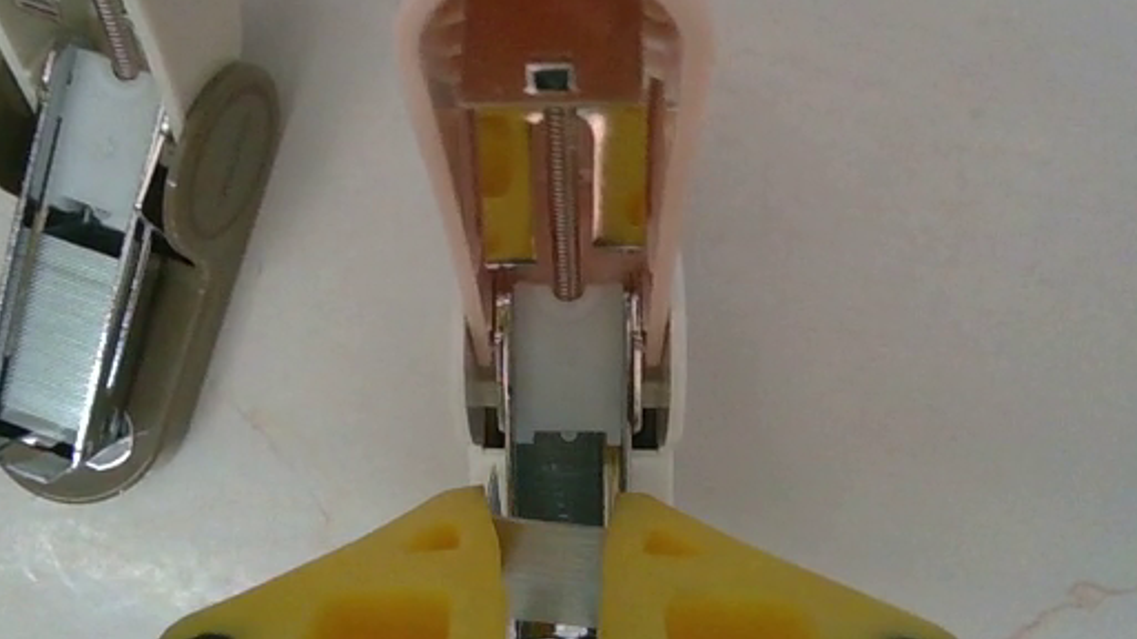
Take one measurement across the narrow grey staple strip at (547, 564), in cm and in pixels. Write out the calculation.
Real span: about 1.1 cm
Endpoints: (542, 619), (551, 522)
Span in pixels = sqrt((551 - 542)^2 + (619 - 522)^2) = 97 px
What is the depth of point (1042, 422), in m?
0.12
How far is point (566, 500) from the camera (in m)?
0.10
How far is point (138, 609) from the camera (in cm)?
12.8
